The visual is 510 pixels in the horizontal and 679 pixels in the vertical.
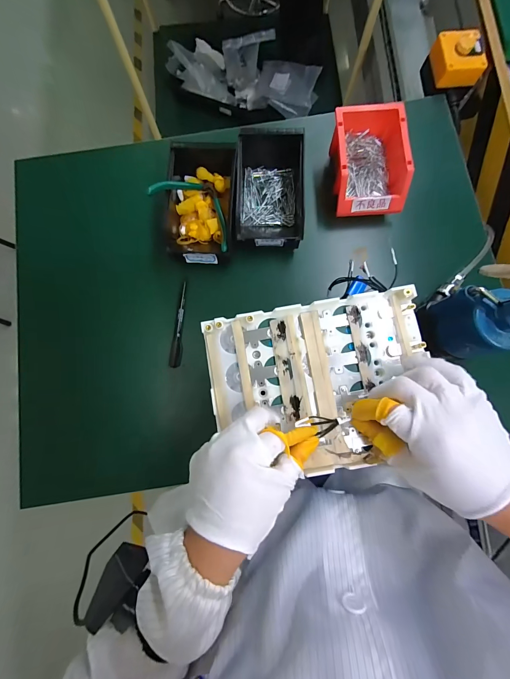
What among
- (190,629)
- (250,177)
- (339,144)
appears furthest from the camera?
(250,177)

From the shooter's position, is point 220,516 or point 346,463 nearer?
point 220,516

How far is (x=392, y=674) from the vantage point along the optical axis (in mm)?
198

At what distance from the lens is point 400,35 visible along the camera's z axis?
114.9 cm

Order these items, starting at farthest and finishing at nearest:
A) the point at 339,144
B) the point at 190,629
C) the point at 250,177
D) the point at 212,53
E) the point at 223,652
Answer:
the point at 212,53, the point at 250,177, the point at 339,144, the point at 223,652, the point at 190,629

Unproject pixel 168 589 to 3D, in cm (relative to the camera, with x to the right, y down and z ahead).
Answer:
(-6.5, 18.7, 21.9)

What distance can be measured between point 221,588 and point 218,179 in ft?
1.74

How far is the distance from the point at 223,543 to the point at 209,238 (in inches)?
16.69

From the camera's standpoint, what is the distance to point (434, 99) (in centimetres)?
54.9

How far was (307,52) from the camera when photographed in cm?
131.9

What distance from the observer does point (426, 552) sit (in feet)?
0.96

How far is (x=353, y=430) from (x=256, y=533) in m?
0.14

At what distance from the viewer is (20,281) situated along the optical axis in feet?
1.69

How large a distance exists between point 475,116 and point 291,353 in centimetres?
66.0

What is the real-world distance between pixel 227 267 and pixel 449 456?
40.6 cm

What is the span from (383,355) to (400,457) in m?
0.11

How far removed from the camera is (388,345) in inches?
12.76

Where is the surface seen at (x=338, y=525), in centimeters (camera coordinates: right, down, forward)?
(8.8, 19.4, 30.6)

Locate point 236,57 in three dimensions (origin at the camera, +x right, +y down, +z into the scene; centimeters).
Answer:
(-7.6, -113.0, 117.7)

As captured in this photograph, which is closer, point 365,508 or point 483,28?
point 365,508

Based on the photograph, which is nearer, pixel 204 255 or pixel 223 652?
pixel 223 652

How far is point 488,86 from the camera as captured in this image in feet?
1.80

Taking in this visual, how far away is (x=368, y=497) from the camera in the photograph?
0.33 m
